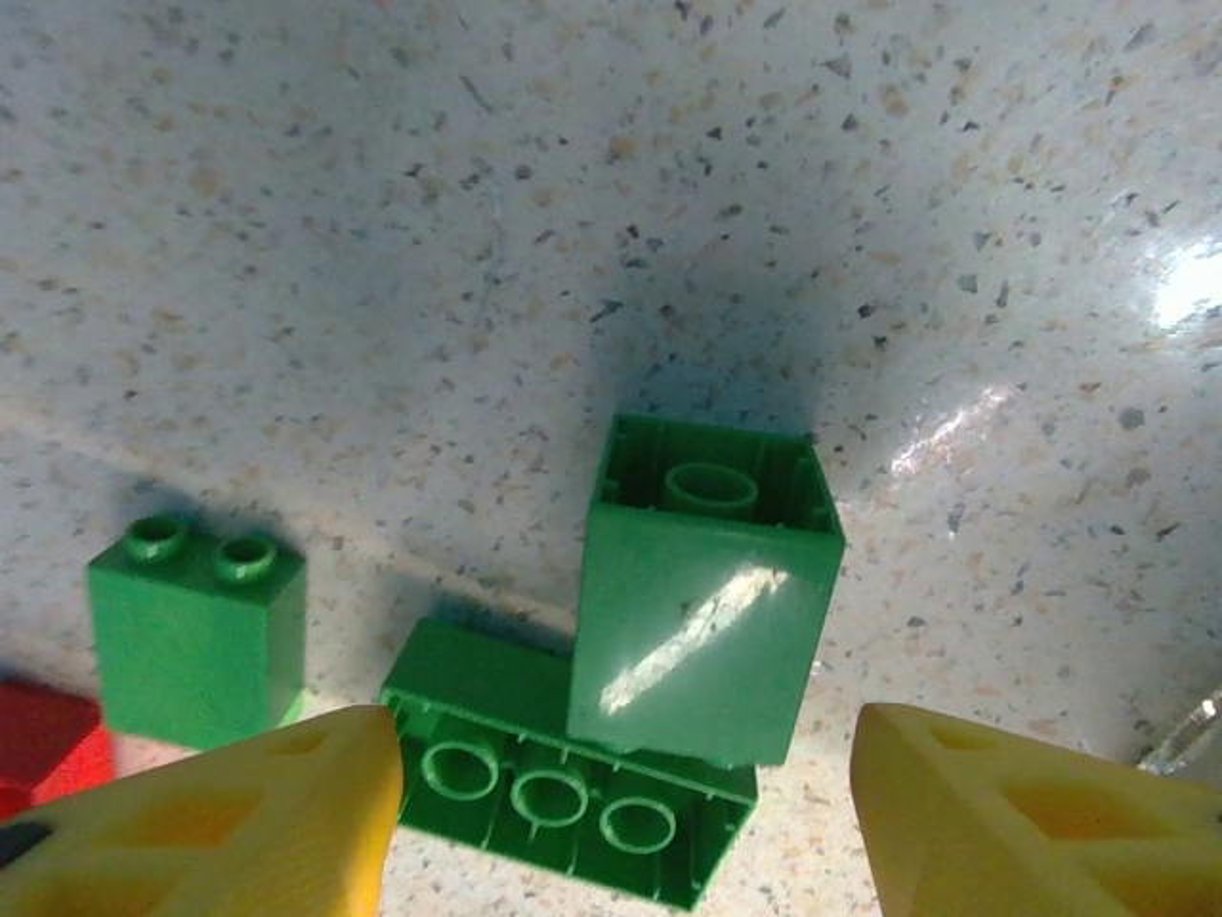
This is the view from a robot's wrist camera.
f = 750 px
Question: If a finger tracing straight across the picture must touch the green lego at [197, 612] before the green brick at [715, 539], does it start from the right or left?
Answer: Left

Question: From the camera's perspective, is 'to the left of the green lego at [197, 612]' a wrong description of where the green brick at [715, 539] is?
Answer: Yes

